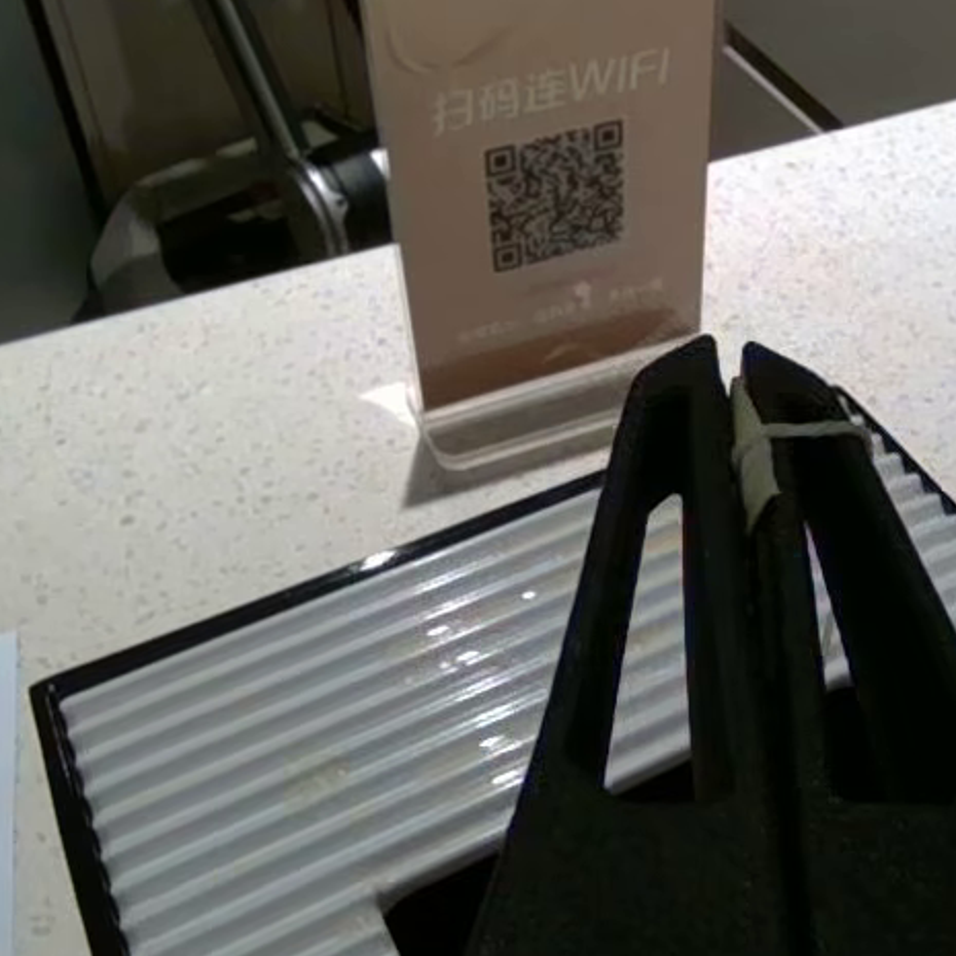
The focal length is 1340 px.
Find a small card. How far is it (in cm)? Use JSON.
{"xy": [543, 44], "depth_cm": 36.2}
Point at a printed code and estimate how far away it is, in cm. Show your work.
Location: (554, 177)
Edge pixels: (489, 212), (623, 181)
Span in pixels = √((623 − 489)² + (212 − 181)²) = 138 px
Real span ≈ 4.3 cm
Depth = focal length × real span ÷ span in pixels = 1340 × 4.3 ÷ 138 = 41.8 cm
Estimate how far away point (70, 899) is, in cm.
31.7
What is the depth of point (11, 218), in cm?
163.3
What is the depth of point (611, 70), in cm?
37.7
